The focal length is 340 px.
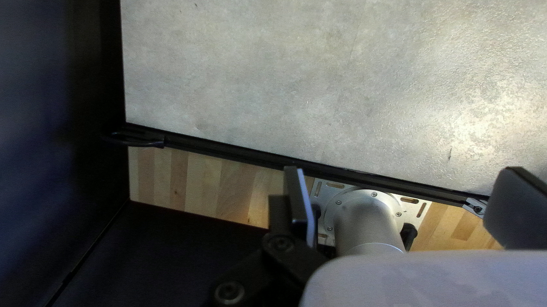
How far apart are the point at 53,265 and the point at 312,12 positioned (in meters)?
0.706

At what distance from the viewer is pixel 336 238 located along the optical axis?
514mm

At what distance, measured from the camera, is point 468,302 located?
0.228ft

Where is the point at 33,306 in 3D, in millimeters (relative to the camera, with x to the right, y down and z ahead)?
(-485, 310, 659)

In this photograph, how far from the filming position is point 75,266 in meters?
0.778

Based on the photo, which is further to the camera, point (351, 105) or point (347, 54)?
point (351, 105)

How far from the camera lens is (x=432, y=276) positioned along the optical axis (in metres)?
0.076

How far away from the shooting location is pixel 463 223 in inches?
22.02

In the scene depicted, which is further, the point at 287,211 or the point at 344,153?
the point at 344,153

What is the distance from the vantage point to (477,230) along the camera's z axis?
1.852 feet

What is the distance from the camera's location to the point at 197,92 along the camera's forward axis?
0.488m

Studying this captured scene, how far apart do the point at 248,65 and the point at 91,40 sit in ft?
1.059

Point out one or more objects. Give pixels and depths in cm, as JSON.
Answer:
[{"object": "wooden strip", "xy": [208, 183], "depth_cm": 57.1}, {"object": "dark rail", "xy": [241, 153], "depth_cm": 51.9}]

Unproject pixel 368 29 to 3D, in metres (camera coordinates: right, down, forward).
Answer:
(0.116, -0.153, 0.432)

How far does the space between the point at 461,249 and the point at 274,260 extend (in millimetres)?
594

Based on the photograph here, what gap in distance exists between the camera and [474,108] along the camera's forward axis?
466 mm

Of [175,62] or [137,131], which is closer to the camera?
[175,62]

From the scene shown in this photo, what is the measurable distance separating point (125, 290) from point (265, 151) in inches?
20.25
